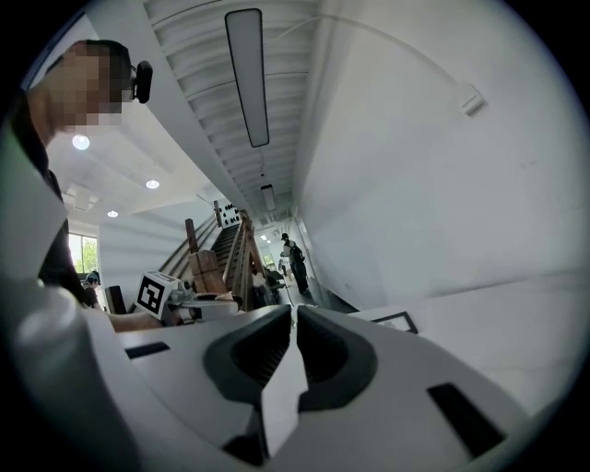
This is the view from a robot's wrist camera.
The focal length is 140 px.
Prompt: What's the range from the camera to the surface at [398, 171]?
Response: The estimated depth of the surface at [398, 171] from the camera is 0.60 m.

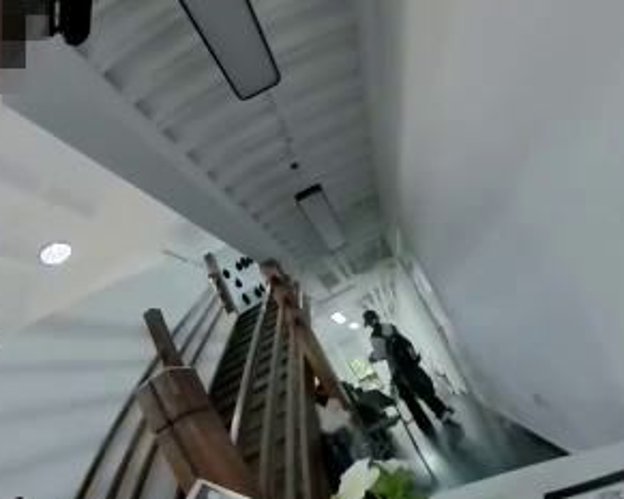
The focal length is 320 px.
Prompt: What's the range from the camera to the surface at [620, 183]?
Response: The estimated depth of the surface at [620, 183] from the camera is 0.50 m.

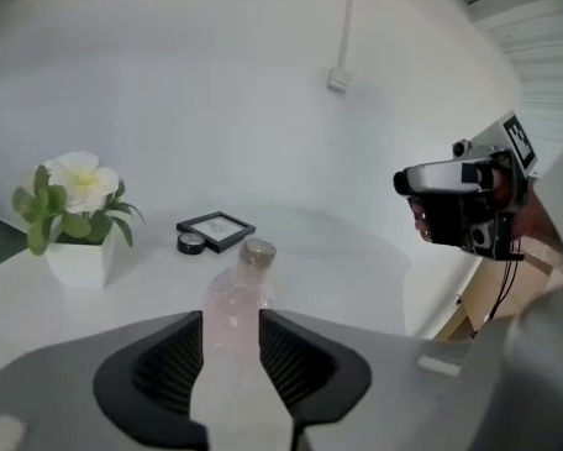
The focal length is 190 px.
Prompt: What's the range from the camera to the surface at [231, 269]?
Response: The estimated depth of the surface at [231, 269] from the camera is 0.28 m.

